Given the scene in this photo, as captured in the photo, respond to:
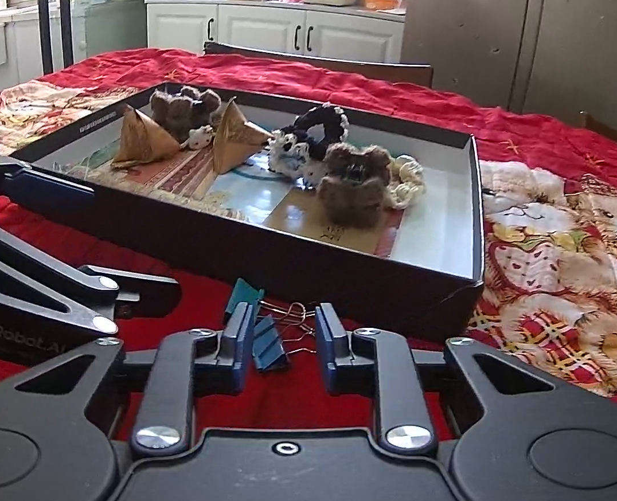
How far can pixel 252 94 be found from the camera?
0.394m

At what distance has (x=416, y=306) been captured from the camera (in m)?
0.197

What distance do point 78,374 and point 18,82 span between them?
303.4cm

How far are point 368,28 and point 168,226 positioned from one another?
1.676 m

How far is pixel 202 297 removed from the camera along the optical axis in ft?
0.727

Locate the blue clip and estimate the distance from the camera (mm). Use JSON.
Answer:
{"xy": [269, 348], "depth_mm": 190}

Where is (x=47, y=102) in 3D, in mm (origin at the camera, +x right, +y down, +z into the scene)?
(-347, -191, 467)

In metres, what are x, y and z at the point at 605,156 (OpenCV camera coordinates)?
(0.394, -0.112, 0.453)

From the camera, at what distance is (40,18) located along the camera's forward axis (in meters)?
1.413

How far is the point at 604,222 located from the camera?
0.316 metres

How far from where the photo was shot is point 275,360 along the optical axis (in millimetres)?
185

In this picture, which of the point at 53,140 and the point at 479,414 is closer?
the point at 479,414

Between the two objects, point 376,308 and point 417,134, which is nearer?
point 376,308

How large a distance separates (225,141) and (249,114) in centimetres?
10.1

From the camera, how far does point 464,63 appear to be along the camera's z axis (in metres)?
1.235

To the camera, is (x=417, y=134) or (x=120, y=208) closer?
(x=120, y=208)

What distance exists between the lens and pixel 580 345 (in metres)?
0.205

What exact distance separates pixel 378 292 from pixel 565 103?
135.8cm
